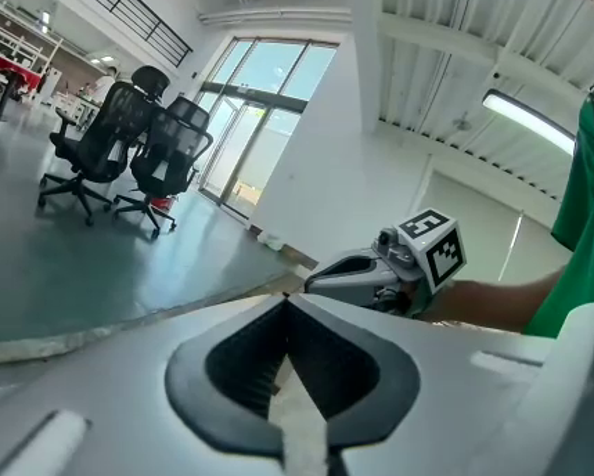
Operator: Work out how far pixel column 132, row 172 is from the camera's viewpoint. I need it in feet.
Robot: 4.4 feet.
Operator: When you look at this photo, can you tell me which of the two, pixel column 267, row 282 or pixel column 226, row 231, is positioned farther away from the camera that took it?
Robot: Pixel column 226, row 231.
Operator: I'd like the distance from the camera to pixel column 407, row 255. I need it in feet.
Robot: 0.8 feet.
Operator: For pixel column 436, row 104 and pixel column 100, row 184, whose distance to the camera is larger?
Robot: Pixel column 436, row 104.
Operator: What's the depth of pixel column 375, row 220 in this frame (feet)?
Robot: 9.9 feet.
